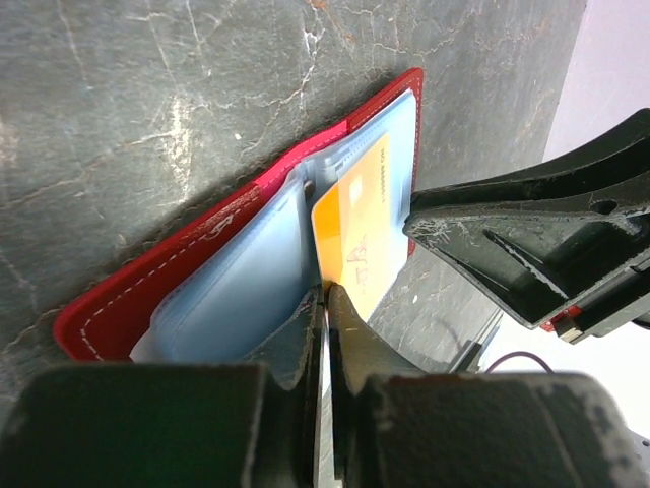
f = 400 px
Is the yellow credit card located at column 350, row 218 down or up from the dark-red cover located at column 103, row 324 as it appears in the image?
up

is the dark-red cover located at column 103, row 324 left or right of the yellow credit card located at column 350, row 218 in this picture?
left

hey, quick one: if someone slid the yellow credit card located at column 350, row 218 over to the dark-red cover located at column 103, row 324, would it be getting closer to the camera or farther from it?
closer

